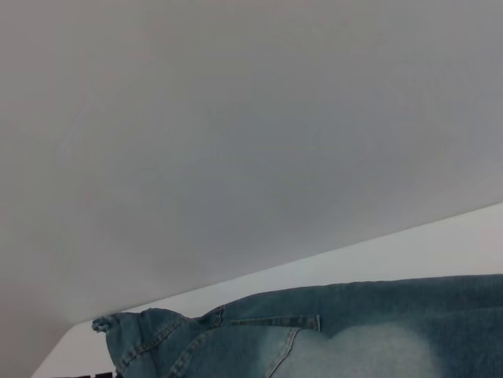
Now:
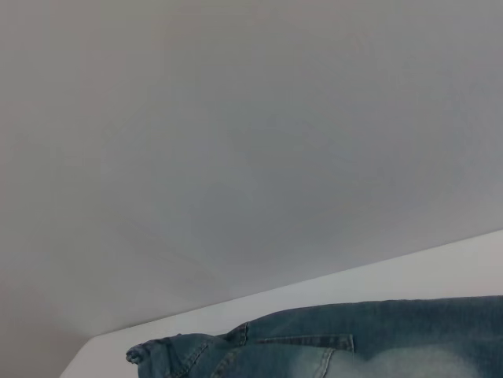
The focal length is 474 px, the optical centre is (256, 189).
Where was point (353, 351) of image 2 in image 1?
[319, 330]
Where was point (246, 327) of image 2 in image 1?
[221, 309]
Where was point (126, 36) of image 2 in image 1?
[102, 26]
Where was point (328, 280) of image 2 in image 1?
[300, 265]
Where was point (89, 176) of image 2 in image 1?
[68, 162]
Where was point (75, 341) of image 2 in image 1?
[56, 327]
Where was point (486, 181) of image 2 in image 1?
[446, 169]
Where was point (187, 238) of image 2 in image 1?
[165, 224]
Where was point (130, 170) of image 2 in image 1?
[108, 157]
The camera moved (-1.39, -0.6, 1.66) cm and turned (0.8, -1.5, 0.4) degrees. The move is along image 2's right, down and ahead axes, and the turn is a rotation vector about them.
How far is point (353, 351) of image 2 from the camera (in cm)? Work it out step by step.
In image 1: (319, 330)
Lens distortion: small
Corrected for the turn = (319, 330) rotated by (-0.8, 1.5, -0.4) degrees = (333, 337)
Disparity in x = 333 - 353 = -20 px
Pixels from centre = 333 - 256 = 77 px
Depth = (focal length * move right - pixels from centre * move ahead) / disparity = (474 * (-1.39) - 77 * 1.66) / (-20) = (-658.86 - 127.82) / (-20) = -786.68 / (-20) = 39.3 cm
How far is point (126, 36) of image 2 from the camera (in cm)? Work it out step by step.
In image 1: (102, 26)
Lens distortion: small
Corrected for the turn = (102, 26) rotated by (-0.8, 1.5, -0.4) degrees = (115, 36)
Disparity in x = 115 - 126 = -11 px
Pixels from centre = 115 - 256 = -141 px
Depth = (focal length * move right - pixels from centre * move ahead) / disparity = (474 * (-1.39) - (-141) * 1.66) / (-11) = (-658.86 - (-234.06)) / (-11) = -424.8 / (-11) = 38.6 cm
